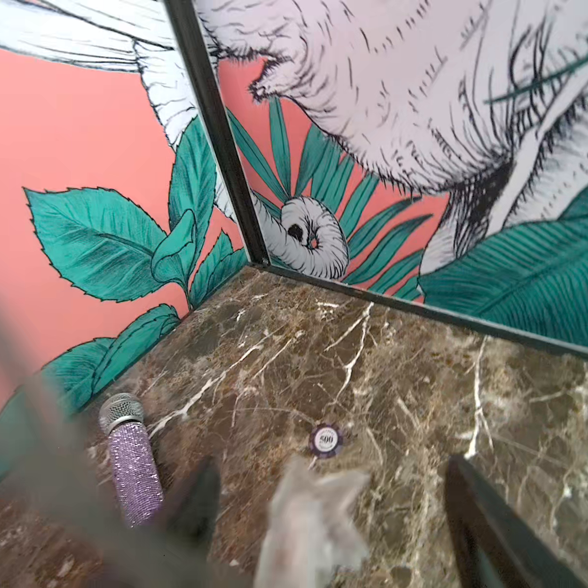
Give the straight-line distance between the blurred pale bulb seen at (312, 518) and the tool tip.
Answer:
29 cm
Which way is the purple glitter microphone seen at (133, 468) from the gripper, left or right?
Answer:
left
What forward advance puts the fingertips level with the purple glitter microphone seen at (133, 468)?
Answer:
17 cm
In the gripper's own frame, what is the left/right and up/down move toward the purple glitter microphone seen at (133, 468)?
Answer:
left by 21 cm; down by 24 cm
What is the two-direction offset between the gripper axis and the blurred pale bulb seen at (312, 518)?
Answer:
left by 2 cm; down by 25 cm
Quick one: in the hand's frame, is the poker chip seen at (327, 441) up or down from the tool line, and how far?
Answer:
down by 23 cm
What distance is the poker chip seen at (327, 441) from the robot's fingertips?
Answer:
31 cm
